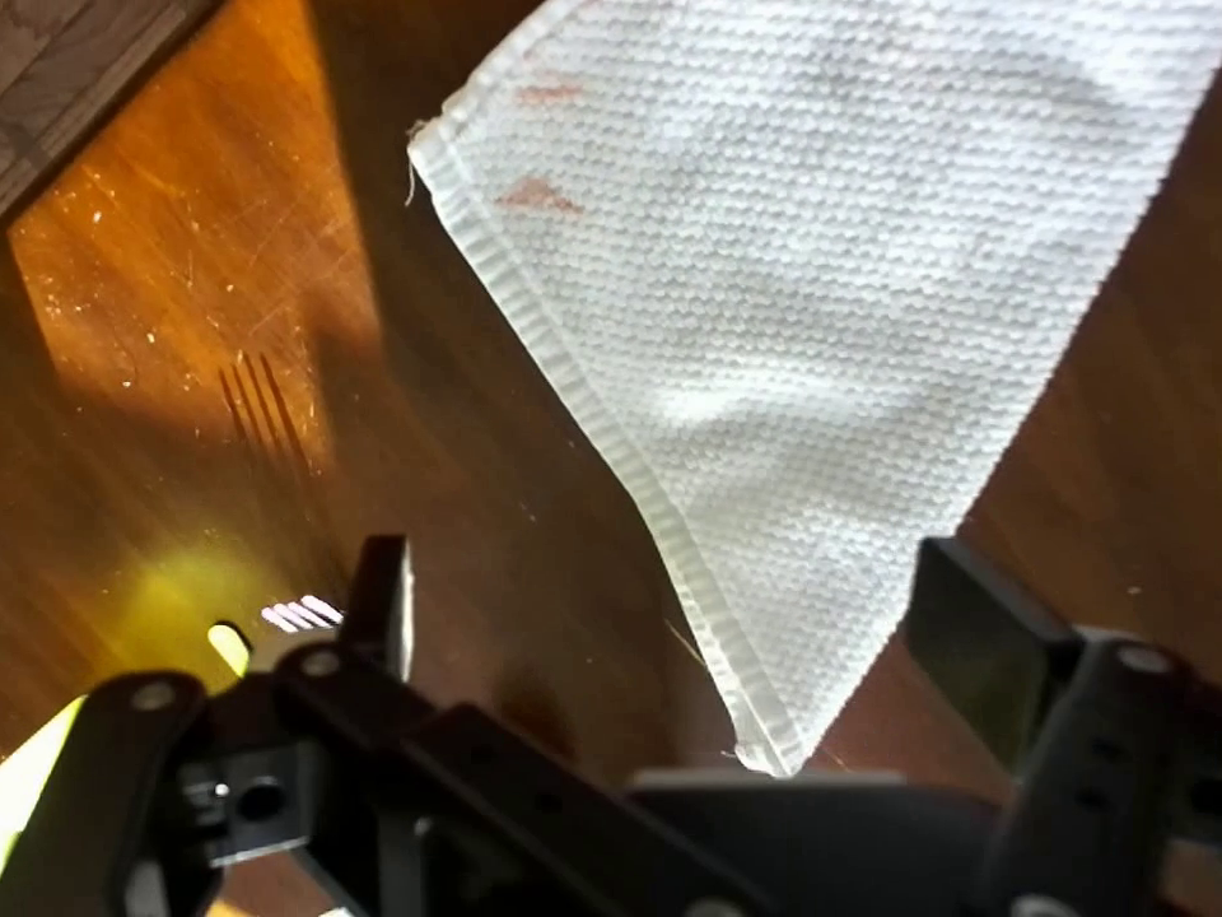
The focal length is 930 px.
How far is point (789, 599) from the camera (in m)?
0.32
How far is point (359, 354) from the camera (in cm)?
31.8
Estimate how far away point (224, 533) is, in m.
0.36
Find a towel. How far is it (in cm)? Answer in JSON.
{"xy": [812, 255], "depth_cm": 27.3}
